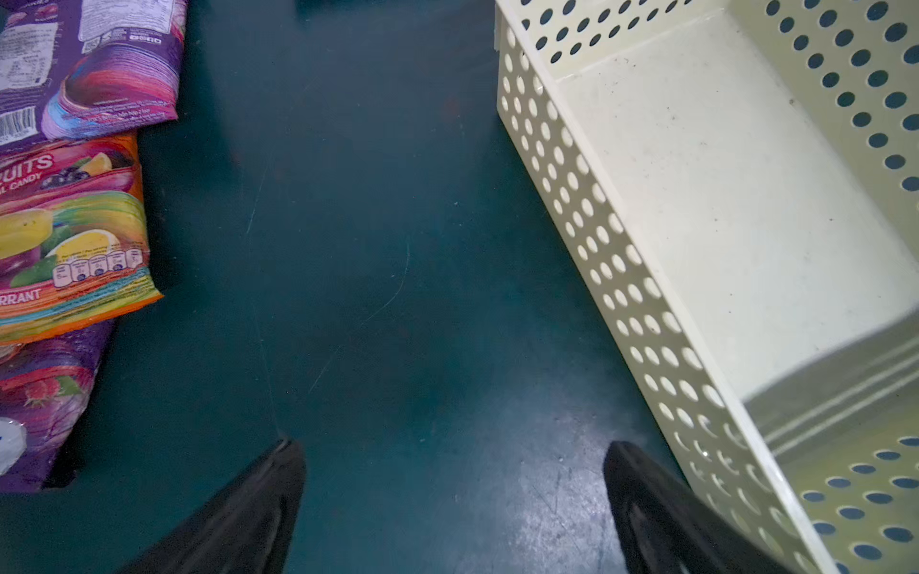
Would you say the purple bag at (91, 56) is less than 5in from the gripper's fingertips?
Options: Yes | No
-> No
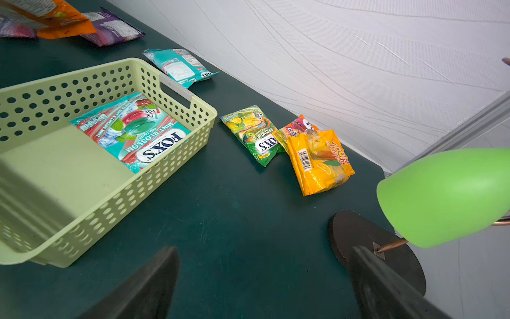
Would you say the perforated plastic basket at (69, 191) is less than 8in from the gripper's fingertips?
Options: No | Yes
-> No
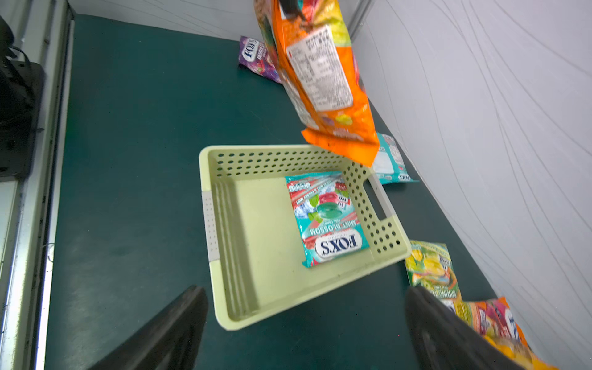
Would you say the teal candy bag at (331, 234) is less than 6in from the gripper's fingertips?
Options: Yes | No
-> No
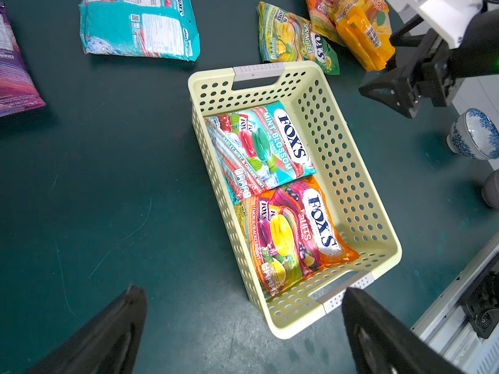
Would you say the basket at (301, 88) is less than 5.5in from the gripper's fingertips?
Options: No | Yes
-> No
